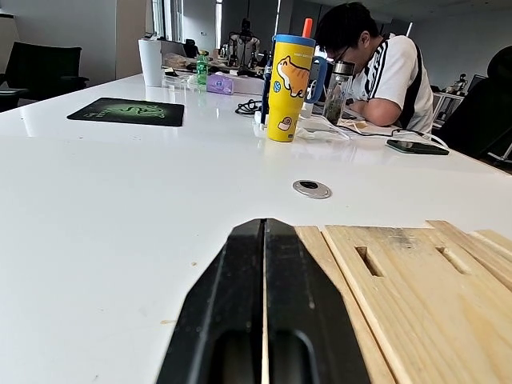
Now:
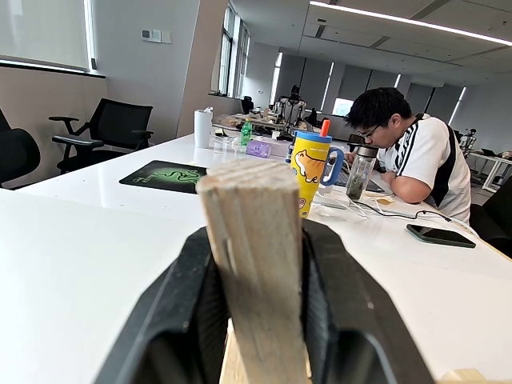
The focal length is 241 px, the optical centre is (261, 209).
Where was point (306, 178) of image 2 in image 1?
[291, 91]
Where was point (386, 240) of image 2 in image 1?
[374, 152]
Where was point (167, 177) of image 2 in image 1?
[124, 111]
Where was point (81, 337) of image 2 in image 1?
[83, 254]
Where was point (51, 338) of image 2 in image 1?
[43, 260]
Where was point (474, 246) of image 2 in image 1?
[447, 153]
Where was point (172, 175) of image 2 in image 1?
[130, 110]
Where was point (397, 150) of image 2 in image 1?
[366, 74]
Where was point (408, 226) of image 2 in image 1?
[388, 142]
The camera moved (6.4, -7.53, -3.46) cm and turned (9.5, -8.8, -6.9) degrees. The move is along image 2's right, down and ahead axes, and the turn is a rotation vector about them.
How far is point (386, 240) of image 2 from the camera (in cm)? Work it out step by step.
In image 1: (374, 152)
Lens distortion: small
Without the rotation = (374, 152) rotated by (-9.5, 8.8, 6.9) degrees = (424, 207)
Shift in x = 424 - 386 = 38 px
Pixels from centre = 424 - 261 = 163 px
Depth = (focal length · move right - pixels from centre · move ahead) / shift = (241 · 6.4 - 163 · (-3.46)) / 38 = (1542.4 - (-563.98)) / 38 = 2106.38 / 38 = 55.4 cm
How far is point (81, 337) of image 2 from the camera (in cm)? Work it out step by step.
In image 1: (83, 254)
Lens distortion: small
Without the rotation = (83, 254) rotated by (-9.5, 8.8, 6.9) degrees = (124, 272)
Shift in y = 272 - 337 = -65 px
Pixels from centre = 272 - 209 = 63 px
Depth = (focal length · move down - pixels from centre · move ahead) / shift = (241 · (-7.53) - 63 · (-3.46)) / (-65) = (-1814.73 - (-217.98)) / (-65) = -1596.75 / (-65) = 24.6 cm
